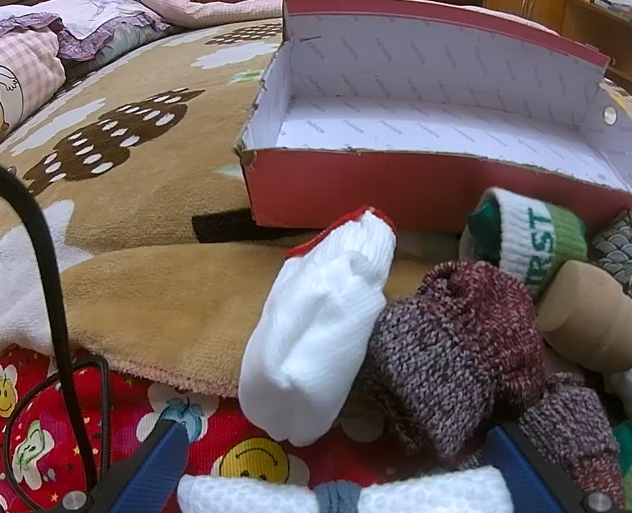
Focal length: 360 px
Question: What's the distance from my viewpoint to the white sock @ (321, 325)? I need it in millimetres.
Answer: 79

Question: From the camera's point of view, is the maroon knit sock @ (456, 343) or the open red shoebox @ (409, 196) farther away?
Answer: open red shoebox

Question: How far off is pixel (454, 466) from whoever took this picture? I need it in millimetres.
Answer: 98

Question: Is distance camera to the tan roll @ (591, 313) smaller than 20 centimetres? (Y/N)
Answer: Y

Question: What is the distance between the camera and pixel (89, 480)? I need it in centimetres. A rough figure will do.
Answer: 10

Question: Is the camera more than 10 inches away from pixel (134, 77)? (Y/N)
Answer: Y

